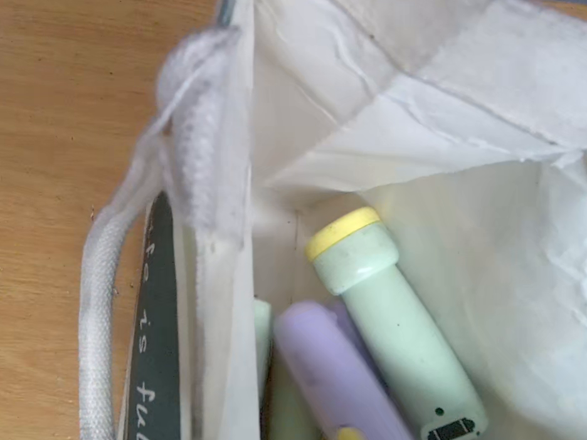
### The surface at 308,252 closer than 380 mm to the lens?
Yep

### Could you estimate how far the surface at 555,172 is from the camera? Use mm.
177 mm

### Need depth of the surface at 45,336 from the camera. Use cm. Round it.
28 cm

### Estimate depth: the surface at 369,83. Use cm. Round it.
14 cm

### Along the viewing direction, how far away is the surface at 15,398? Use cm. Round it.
26 cm

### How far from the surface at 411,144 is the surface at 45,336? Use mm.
272 mm

